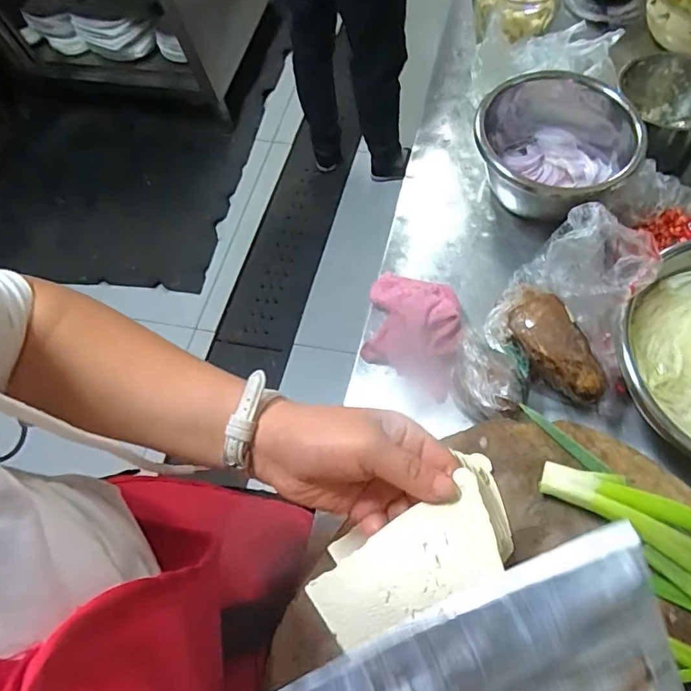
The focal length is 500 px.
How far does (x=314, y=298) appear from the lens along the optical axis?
5.171 ft

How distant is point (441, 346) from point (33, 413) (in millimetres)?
417

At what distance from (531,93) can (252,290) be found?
1146mm

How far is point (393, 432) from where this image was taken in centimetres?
29.5

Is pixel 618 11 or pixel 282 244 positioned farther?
pixel 282 244

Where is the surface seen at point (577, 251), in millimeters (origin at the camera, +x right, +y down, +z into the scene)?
(240, -97, 481)

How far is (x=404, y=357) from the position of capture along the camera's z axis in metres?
0.592

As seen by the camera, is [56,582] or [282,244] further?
[282,244]

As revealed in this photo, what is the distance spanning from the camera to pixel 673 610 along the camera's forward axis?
14.67 inches

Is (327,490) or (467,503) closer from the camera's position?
(467,503)

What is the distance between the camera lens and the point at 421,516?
0.275m

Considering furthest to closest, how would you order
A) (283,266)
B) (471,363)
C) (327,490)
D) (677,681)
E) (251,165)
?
(251,165), (283,266), (471,363), (327,490), (677,681)

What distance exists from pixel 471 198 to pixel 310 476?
20.83 inches

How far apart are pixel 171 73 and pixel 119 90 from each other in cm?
20.5

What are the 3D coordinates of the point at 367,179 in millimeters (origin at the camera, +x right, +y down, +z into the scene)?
(84, -570, 1695)

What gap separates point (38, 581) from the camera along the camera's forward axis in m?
0.194

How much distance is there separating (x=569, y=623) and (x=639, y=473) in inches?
11.27

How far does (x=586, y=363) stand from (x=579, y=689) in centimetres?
37.6

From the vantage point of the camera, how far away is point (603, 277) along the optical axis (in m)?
0.507

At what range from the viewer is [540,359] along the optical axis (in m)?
0.507

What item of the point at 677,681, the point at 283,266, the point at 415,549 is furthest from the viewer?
the point at 283,266

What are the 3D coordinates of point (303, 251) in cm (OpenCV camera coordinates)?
(-12.4, -30.4, 162.5)

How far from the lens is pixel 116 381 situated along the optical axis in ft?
1.034
